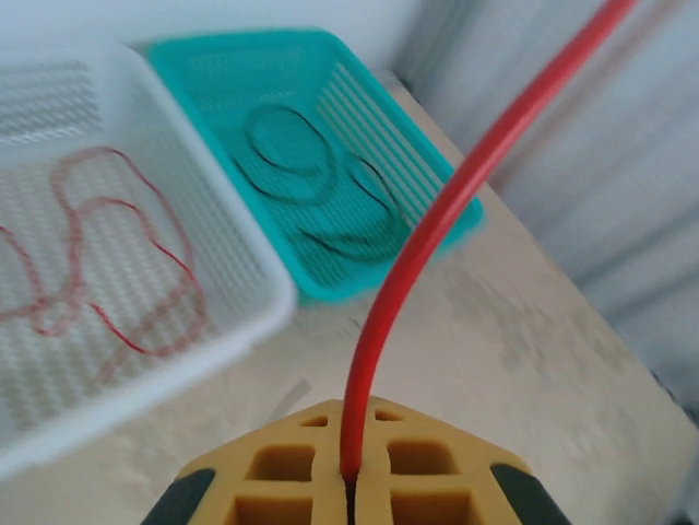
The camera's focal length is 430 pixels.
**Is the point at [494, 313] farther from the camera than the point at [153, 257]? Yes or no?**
Yes.

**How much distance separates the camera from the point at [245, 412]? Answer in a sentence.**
It's 393 mm away.

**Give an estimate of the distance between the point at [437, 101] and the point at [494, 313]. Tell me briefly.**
Estimated: 445 mm.

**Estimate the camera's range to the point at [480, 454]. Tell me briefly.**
66 mm.

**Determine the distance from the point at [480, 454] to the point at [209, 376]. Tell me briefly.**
Straight line: 373 mm.

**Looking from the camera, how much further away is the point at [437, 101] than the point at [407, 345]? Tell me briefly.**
Roughly 315 mm.

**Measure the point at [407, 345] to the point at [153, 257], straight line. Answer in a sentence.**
They're about 293 mm apart.

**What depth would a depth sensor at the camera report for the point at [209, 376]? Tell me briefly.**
399 mm or so.

